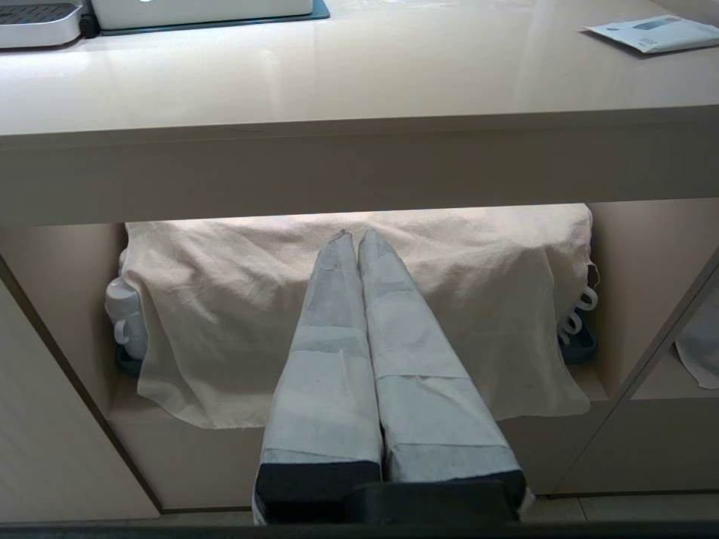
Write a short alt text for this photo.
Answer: Two pale, tapered gripper fingers point toward a cream cloth draped over items in an open shelf beneath a shiny counter.
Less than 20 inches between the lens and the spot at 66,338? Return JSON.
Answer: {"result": false}
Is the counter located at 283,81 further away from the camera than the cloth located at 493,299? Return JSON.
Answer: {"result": false}
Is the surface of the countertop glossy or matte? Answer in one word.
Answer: Glossy
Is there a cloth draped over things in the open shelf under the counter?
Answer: Yes, a pale cloth is draped over the things in the shelf.
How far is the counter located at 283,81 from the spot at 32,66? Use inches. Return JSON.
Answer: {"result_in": 11.7}
